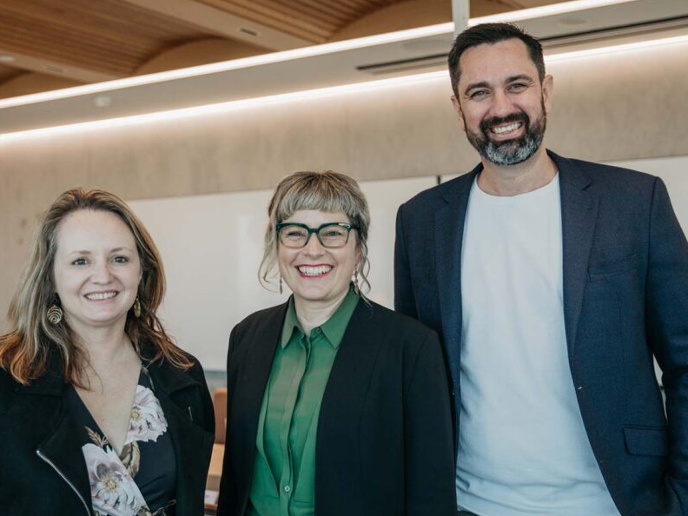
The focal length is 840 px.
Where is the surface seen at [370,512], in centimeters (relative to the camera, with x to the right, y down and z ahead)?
(6, 58, 192)

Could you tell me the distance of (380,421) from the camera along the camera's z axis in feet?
6.40

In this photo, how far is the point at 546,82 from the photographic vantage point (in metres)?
2.15

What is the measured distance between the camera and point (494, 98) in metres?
2.06

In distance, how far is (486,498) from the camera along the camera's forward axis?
2068mm

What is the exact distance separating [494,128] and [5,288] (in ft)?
24.6

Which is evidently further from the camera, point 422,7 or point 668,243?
point 422,7

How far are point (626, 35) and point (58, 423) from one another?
4343 millimetres

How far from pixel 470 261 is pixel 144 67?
4.63 meters

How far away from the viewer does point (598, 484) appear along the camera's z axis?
201 cm

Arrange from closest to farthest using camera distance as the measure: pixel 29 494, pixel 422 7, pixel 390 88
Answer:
pixel 29 494 → pixel 422 7 → pixel 390 88

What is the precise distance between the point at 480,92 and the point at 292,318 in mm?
733

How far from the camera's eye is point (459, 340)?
2.09 metres

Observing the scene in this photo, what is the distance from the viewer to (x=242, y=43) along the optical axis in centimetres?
582

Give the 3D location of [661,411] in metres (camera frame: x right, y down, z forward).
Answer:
(0.76, 0.37, 2.04)

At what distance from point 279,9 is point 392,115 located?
188 cm

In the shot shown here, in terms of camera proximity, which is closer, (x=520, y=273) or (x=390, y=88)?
(x=520, y=273)

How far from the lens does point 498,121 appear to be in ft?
6.65

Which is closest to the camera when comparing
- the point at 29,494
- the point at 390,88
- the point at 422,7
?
the point at 29,494

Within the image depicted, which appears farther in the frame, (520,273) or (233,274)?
(233,274)

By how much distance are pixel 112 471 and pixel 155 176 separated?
594 cm

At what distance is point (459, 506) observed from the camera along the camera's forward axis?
2145 millimetres

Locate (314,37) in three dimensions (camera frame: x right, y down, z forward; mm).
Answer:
(-185, -1400, 5343)
